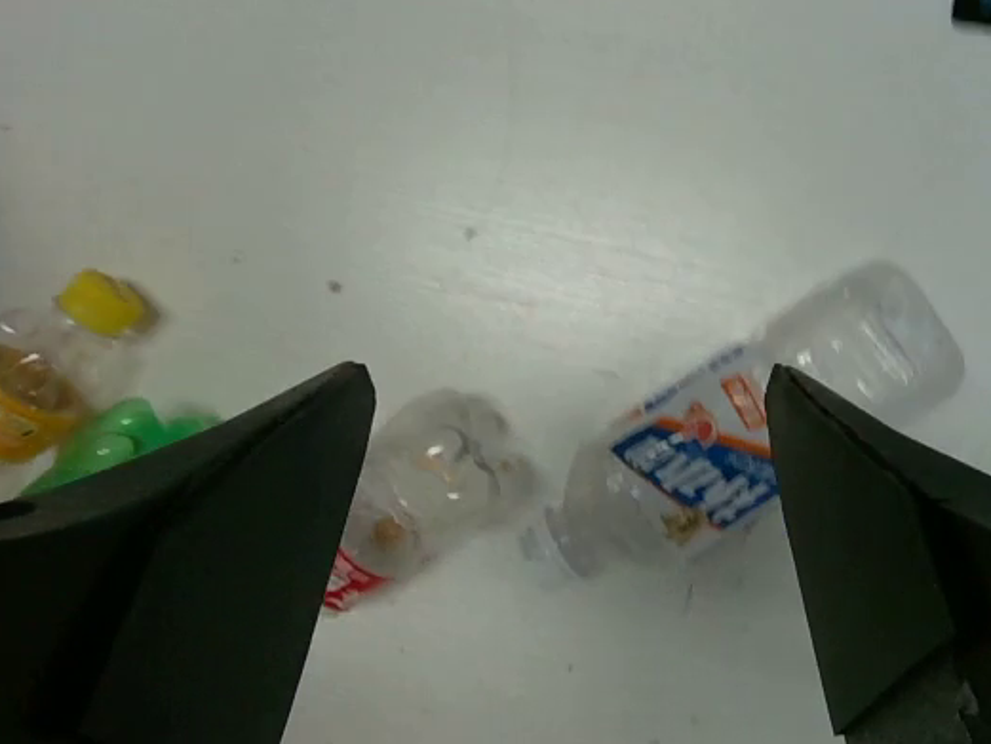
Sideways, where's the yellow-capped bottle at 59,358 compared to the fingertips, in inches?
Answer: Left: 10.6 inches
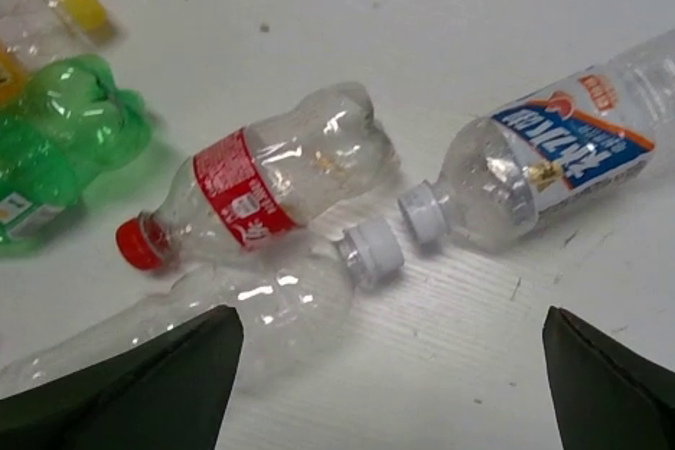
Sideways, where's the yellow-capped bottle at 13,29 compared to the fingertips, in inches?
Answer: Left: 9.0 inches
